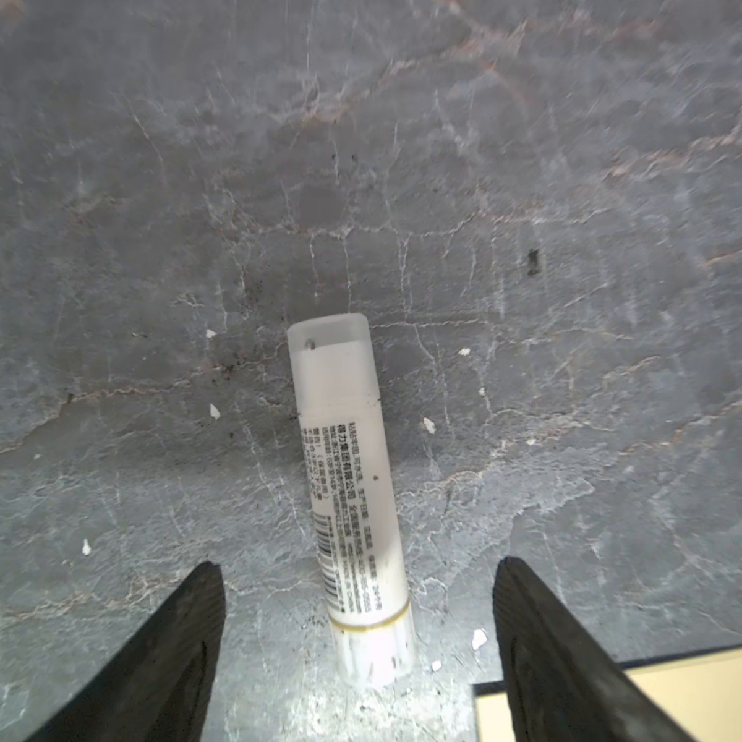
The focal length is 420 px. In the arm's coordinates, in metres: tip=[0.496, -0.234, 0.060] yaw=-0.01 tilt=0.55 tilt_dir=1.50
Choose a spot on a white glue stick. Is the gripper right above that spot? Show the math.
White glue stick: at (349, 489)
Spot straight below the gripper: (352, 553)
Gap right in the image ≈ -0.001 m
Gap up in the image ≈ 0.017 m
Image right, in the arm's axes = (cos(yaw), sin(yaw)) = (cos(-0.01), sin(-0.01)) = (1.000, -0.010)
Image up, in the arm's axes = (-sin(yaw), cos(yaw)) = (0.010, 1.000)
Move = gap right * image right + gap up * image up = -0.001 * (1.000, -0.010) + 0.017 * (0.010, 1.000) = (-0.001, 0.017) m
Goal = tip + move = (0.496, -0.234) + (-0.001, 0.017) = (0.495, -0.217) m
Distance to move = sqrt((-0.001)^2 + 0.017^2) = 0.017 m
Lined up (within 0.02 m)? 0.017 < 0.02, so yes
